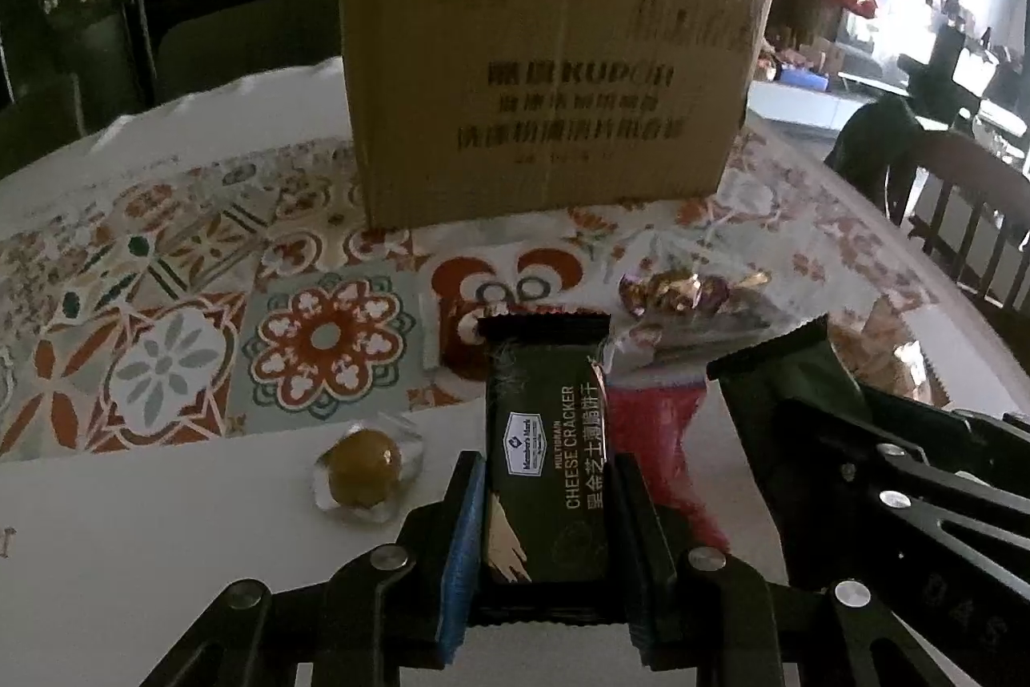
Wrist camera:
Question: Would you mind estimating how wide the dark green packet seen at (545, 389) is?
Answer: 3.0 cm

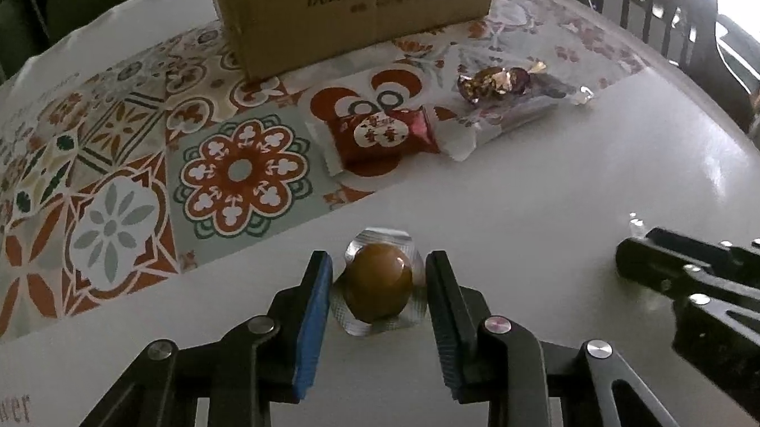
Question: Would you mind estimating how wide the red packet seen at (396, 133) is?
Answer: 2.4 cm

